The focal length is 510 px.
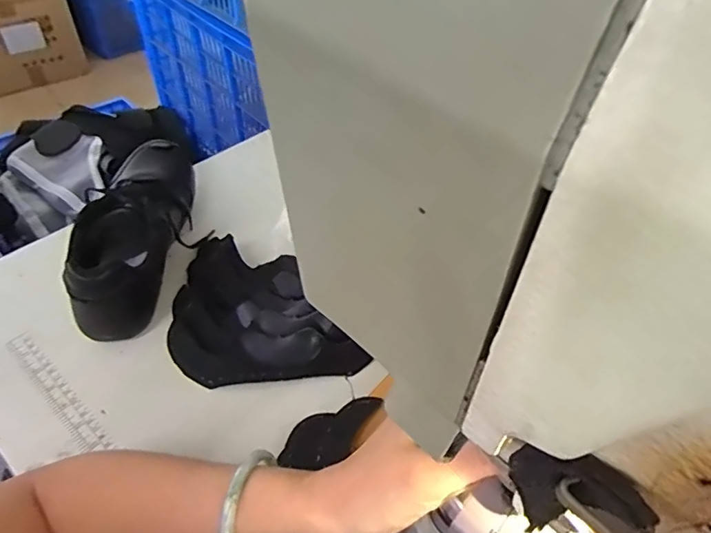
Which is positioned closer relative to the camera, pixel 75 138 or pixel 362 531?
pixel 362 531

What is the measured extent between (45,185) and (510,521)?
4.035ft

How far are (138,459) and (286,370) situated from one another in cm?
17.5

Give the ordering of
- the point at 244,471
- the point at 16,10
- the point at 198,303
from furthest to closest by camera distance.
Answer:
the point at 16,10
the point at 198,303
the point at 244,471

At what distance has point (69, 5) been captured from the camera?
238.1 cm

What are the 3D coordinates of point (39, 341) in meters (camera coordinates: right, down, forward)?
(-0.312, 0.075, 0.506)

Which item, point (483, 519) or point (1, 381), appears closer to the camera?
point (483, 519)

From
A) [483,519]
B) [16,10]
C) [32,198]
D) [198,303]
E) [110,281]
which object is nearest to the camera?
[483,519]

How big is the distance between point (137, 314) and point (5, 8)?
8.056 feet

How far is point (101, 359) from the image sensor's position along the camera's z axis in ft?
1.627

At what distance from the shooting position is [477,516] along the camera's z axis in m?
0.237

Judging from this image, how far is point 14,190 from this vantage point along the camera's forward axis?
1.193 m

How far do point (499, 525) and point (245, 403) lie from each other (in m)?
0.298

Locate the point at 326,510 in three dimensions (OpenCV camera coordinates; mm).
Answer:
(-15, 123, 257)

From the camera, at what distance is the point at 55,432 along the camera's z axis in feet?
1.461

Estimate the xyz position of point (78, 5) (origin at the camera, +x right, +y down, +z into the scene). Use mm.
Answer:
(-1255, -1180, 2317)

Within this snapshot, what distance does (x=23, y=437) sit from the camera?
0.443m

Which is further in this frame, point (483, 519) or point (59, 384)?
point (59, 384)

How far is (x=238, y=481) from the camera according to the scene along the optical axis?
0.957 ft

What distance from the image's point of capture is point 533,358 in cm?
13.2

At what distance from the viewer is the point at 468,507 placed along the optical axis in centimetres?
24.0

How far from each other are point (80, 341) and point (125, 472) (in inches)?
8.58

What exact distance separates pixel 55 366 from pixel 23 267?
0.476 ft
